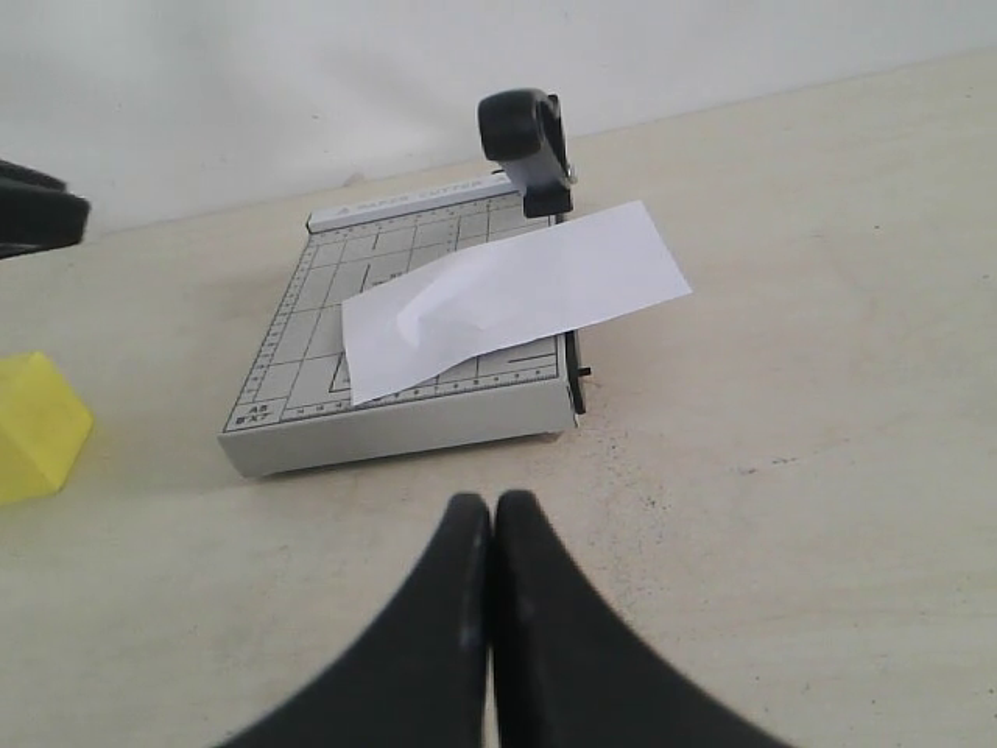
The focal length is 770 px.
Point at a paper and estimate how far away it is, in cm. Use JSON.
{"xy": [594, 268], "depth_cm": 39.5}
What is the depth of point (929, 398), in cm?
34.1
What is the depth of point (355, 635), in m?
0.319
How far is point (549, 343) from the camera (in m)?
0.378
